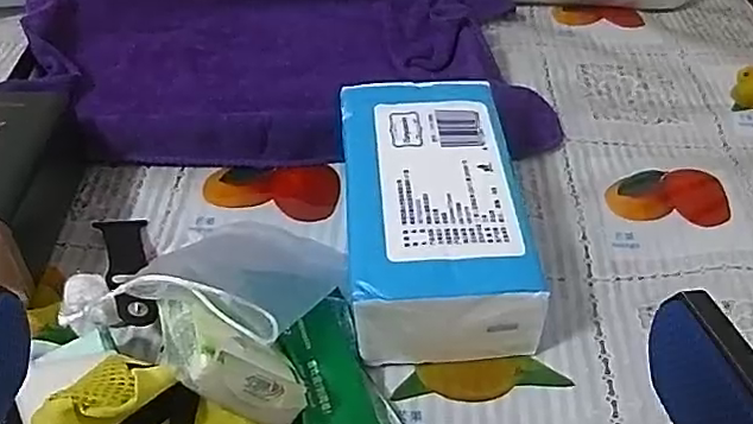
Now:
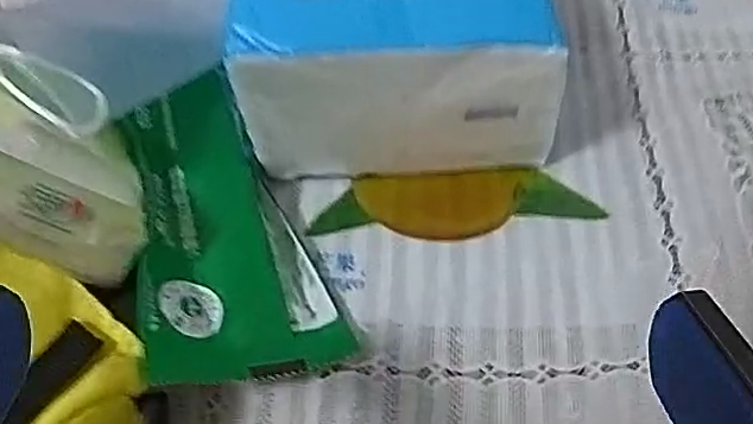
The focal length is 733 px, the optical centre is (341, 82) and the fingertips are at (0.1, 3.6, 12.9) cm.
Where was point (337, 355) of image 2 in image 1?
out of view
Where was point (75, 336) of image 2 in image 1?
out of view
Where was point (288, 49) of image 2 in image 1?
[387, 296]
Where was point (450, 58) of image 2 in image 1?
[479, 300]
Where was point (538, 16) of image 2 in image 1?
[531, 271]
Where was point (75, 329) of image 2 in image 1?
out of view
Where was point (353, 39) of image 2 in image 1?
[424, 290]
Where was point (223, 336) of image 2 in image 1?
out of view
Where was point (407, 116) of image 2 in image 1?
[451, 330]
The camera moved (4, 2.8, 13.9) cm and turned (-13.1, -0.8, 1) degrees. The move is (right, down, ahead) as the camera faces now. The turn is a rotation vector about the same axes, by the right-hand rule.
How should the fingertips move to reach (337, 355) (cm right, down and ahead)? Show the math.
Same point in image 1: out of view, so can't triangulate
Depth ≈ 17.8 cm
Right of the camera ≈ -0.1 cm
Down from the camera ≈ 7.0 cm
From the fingertips = (right, down, depth) - fingertips = (-0.1, 7.0, 17.8) - (0.1, 3.6, 12.9) = (-0.2, 3.4, 4.9) cm
Would the fingertips close on that exact spot? no
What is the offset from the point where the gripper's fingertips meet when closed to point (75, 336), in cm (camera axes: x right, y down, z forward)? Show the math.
Same point in image 1: out of view, so can't triangulate
Depth ≈ 16.1 cm
Right of the camera ≈ -6.4 cm
Down from the camera ≈ 6.1 cm
From the fingertips = (right, down, depth) - fingertips = (-6.4, 6.1, 16.1) - (0.1, 3.6, 12.9) = (-6.5, 2.5, 3.2) cm
Would the fingertips close on that exact spot? no
